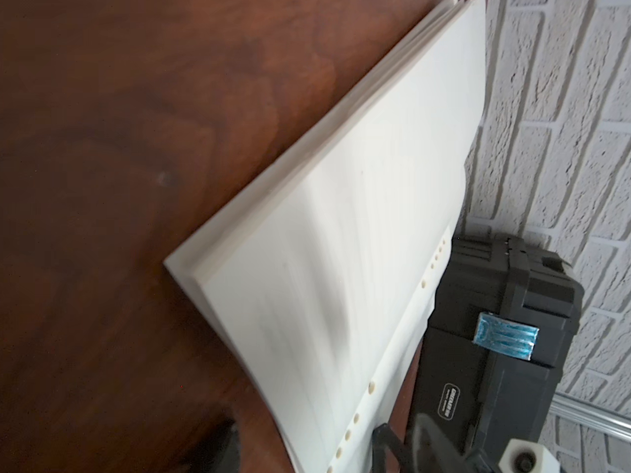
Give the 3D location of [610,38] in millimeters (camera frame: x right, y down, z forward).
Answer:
(347, -218, 378)

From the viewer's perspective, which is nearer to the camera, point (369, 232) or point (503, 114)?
point (369, 232)

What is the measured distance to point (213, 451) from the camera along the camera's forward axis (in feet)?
0.265

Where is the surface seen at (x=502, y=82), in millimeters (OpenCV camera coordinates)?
(260, -199, 453)

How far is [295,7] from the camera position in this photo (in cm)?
8.3

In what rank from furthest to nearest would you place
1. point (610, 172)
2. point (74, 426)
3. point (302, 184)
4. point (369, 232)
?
point (610, 172) → point (369, 232) → point (302, 184) → point (74, 426)

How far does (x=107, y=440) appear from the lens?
0.062 meters

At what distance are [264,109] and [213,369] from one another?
0.201ft

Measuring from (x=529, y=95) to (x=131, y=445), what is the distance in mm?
551

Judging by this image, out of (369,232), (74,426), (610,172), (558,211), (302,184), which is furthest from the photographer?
(558,211)

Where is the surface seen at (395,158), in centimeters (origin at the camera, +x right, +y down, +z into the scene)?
(3.6, -3.2, 14.8)

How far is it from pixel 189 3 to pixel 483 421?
1.841ft

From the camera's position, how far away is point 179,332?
0.236 ft

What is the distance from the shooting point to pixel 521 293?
406 millimetres

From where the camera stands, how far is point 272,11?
7.7cm

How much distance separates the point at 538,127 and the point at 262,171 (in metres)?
0.521

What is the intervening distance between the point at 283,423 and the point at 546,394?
0.481 meters

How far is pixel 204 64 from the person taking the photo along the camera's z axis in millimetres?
64

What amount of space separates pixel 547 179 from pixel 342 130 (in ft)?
1.735

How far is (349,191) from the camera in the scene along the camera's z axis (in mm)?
115

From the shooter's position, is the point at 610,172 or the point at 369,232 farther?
the point at 610,172

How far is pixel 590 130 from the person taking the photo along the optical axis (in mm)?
438

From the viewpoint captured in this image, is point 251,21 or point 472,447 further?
point 472,447
